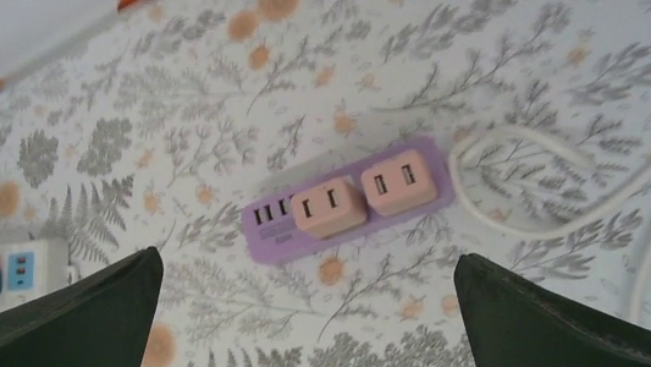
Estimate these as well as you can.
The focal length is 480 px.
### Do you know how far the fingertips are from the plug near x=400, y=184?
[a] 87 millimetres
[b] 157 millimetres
b

